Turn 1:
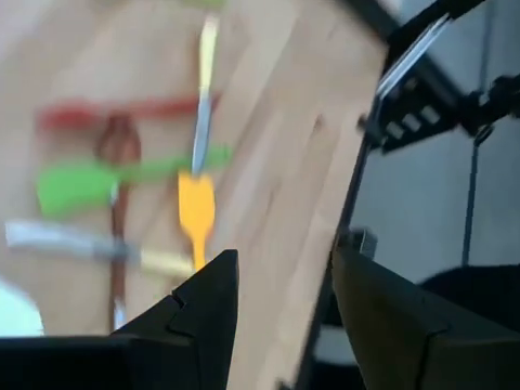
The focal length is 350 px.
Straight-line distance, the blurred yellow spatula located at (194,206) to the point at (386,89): four hundred forty-five millimetres.
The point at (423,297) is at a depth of seventy-two millimetres.
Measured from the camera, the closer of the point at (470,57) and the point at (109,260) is the point at (109,260).
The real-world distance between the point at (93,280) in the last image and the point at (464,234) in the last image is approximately two thousand five hundred forty-two millimetres.
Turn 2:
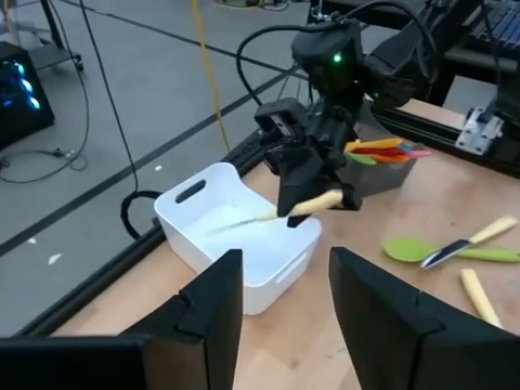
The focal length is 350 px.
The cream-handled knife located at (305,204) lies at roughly three hundred ninety-one millimetres from the camera.
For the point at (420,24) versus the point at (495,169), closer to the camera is the point at (420,24).
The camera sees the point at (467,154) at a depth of six hundred eighty-two millimetres.
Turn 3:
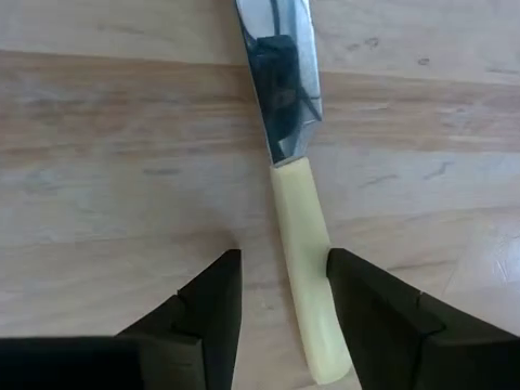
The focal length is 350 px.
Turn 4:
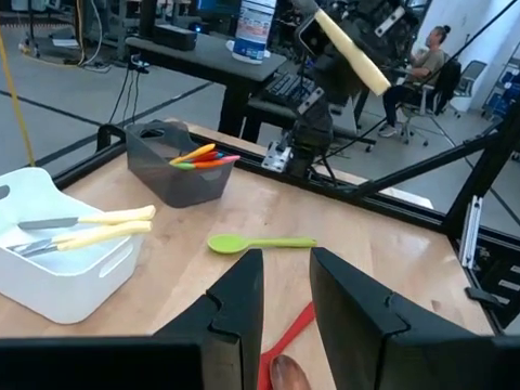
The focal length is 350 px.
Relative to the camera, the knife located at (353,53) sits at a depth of four hundred twenty millimetres.
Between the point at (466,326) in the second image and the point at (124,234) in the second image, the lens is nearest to the point at (466,326) in the second image.
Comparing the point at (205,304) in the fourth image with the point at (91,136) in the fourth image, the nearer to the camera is the point at (205,304) in the fourth image.
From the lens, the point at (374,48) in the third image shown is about seventy-three millimetres away.
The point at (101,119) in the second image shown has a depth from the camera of two thousand four hundred twenty-seven millimetres.
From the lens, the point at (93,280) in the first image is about three hundred ten millimetres away.
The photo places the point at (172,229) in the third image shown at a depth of eighty-two millimetres.
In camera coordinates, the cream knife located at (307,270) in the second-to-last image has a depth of ninety-two millimetres.
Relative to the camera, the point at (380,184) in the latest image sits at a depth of seven hundred seventy-five millimetres.
